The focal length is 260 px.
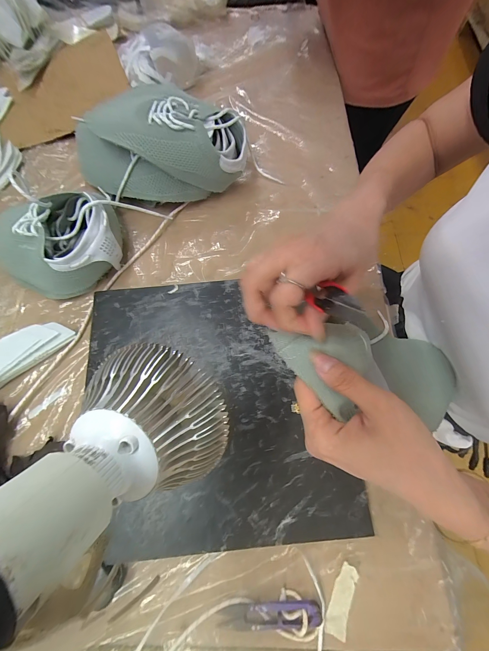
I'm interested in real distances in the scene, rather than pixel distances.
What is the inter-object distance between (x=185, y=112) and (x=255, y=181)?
0.464ft

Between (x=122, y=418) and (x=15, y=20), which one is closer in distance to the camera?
(x=122, y=418)

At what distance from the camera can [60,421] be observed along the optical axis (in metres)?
0.321

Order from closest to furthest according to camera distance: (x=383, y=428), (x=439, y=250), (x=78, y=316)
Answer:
(x=383, y=428)
(x=439, y=250)
(x=78, y=316)

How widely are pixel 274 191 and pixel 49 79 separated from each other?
0.566 meters

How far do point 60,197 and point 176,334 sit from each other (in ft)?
0.786

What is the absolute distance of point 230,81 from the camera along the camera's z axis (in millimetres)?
553

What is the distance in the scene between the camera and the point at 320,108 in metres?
0.514

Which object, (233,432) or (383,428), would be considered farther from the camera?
(233,432)

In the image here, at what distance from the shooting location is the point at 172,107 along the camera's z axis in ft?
1.190

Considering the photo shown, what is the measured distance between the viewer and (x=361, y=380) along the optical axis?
0.180 metres

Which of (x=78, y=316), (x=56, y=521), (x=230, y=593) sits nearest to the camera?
(x=56, y=521)

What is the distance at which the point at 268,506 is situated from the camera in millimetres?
273

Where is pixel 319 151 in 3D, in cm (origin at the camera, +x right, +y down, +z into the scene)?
(13.8, -32.2, 48.1)

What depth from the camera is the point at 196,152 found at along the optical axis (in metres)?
0.368

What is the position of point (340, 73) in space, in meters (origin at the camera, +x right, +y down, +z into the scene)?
(0.200, -0.528, 0.545)

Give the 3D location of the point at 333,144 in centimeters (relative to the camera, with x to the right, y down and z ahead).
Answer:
(16.5, -33.8, 48.4)

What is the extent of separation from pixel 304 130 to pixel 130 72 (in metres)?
0.366

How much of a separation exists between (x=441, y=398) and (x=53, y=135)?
765 millimetres

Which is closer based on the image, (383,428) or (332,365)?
(383,428)

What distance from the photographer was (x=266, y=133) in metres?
0.491

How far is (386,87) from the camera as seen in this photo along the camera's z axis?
0.546 meters

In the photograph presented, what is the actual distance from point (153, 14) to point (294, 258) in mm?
851
